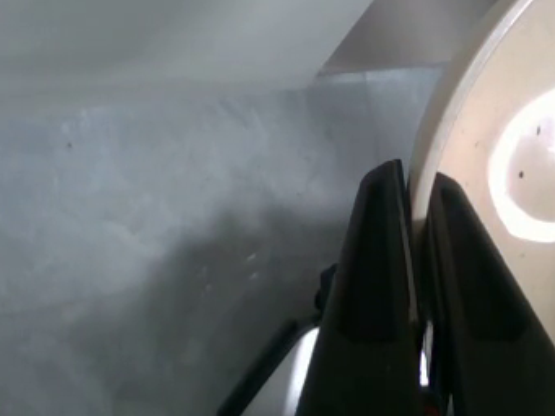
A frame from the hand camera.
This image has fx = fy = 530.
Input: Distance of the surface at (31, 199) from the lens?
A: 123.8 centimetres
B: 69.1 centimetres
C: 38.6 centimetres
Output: B: 69.1 centimetres
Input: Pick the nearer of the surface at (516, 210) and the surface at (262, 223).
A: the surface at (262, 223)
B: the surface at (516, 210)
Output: B: the surface at (516, 210)
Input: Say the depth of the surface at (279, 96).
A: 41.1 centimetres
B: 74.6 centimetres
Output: B: 74.6 centimetres
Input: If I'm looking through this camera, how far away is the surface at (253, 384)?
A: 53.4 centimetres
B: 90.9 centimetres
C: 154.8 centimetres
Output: A: 53.4 centimetres
